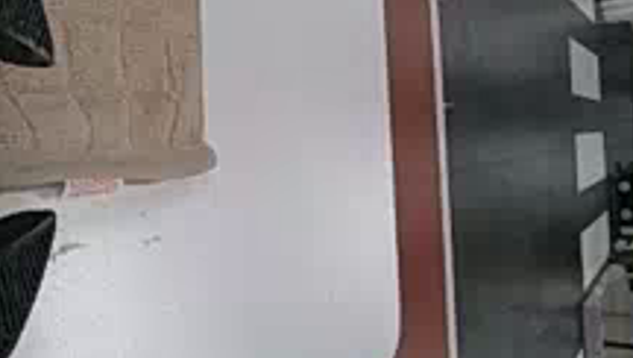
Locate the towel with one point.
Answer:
(13, 118)

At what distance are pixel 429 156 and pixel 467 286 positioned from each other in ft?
2.660

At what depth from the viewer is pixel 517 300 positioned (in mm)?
4157

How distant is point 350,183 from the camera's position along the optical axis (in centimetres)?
47.2

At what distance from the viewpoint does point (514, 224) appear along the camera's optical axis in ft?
13.742

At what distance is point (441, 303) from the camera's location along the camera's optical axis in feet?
9.977

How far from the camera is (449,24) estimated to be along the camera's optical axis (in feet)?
10.667

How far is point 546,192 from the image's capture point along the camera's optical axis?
4999mm

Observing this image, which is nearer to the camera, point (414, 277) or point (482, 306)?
point (414, 277)

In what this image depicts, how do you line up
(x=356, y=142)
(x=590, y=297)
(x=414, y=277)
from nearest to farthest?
1. (x=356, y=142)
2. (x=414, y=277)
3. (x=590, y=297)

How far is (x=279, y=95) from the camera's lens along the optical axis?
0.403 metres

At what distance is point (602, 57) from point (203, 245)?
8.562m

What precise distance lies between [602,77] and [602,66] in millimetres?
163

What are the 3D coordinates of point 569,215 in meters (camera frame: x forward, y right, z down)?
(5.792, 2.224, 0.314)

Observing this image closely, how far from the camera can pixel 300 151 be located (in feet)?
1.377

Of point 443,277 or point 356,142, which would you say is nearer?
point 356,142

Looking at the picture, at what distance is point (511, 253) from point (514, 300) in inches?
11.44

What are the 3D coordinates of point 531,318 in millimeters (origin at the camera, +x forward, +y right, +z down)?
(4473, 1447, 935)
